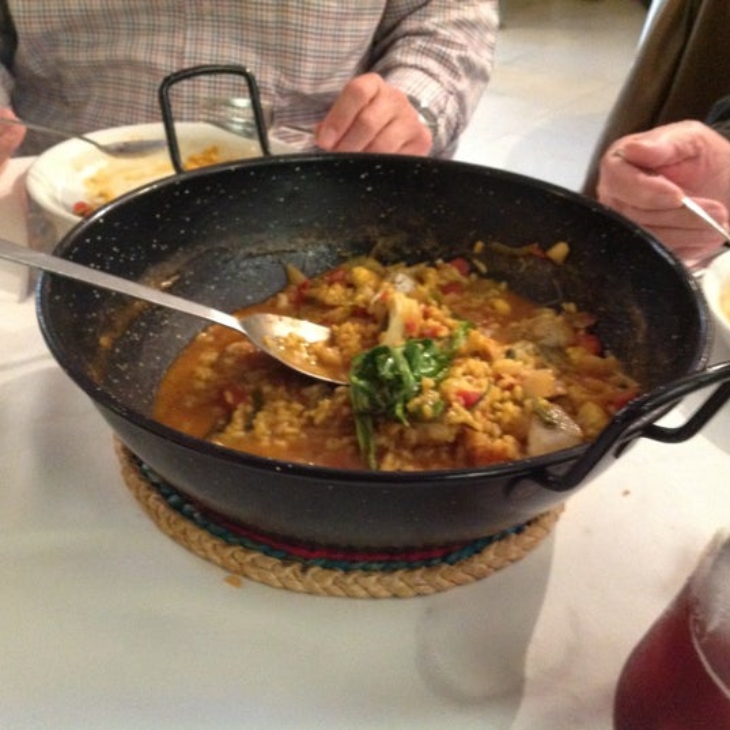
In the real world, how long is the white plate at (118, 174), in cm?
Roughly 19.5 cm
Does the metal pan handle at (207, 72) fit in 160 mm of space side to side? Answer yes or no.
Yes
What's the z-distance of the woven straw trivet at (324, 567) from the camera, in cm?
Roughly 63.8 cm
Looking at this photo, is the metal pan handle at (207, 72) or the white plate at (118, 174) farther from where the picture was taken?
The white plate
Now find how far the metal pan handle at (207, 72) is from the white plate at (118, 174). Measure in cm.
Roughly 18.5 cm
